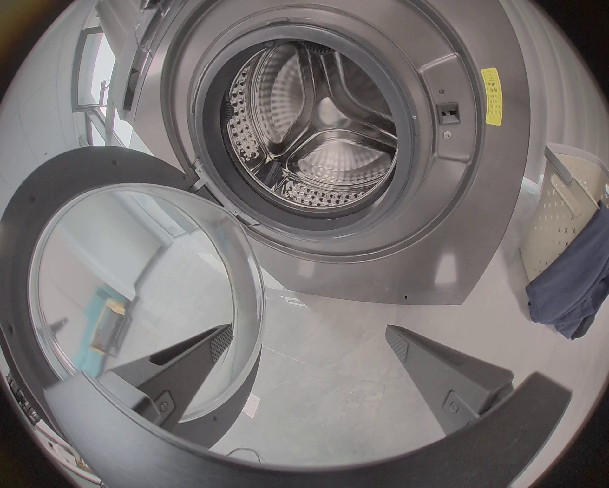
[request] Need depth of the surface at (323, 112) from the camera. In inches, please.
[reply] 14.3in
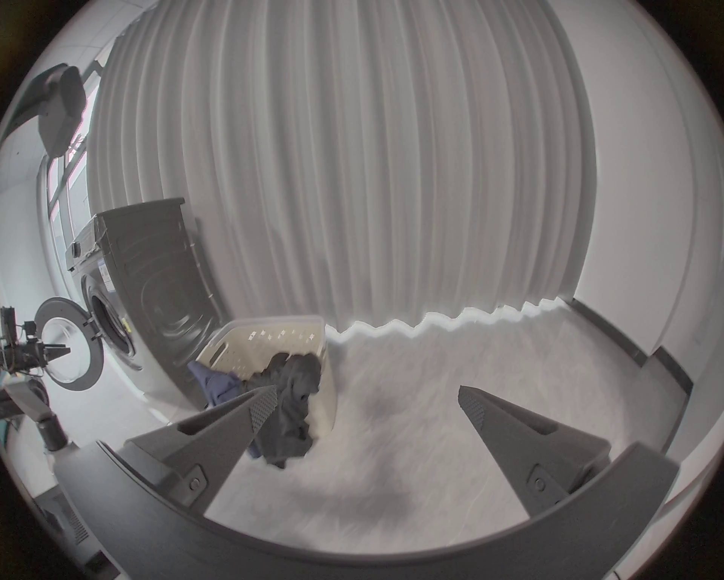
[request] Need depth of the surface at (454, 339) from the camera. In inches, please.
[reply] 37.1in
